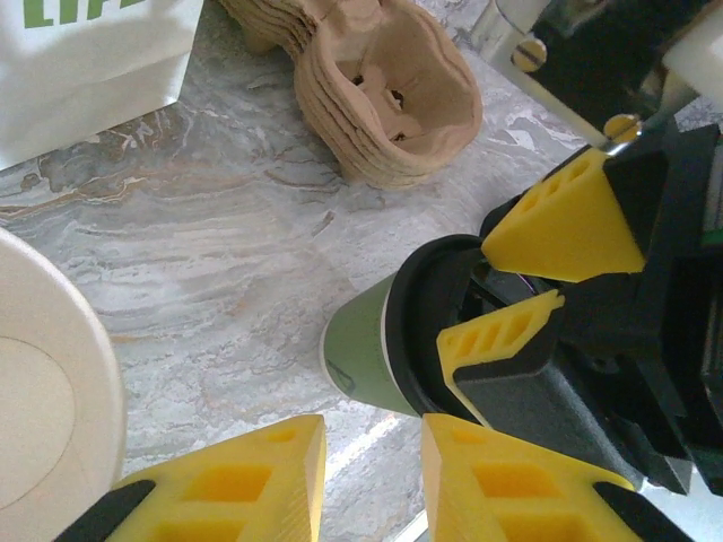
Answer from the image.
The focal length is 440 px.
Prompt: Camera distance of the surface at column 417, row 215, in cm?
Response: Depth: 33.8cm.

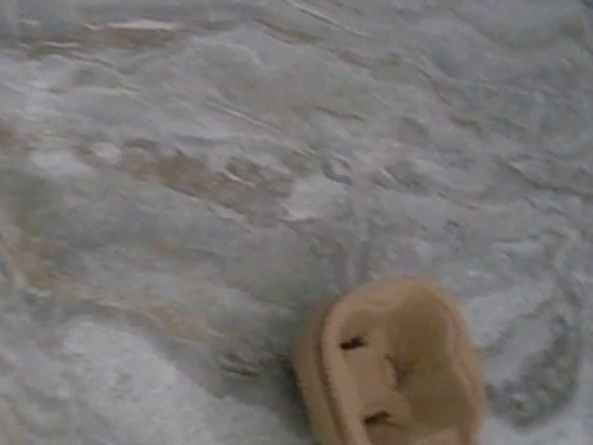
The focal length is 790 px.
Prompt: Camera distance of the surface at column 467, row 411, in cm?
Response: Depth: 47.0cm.

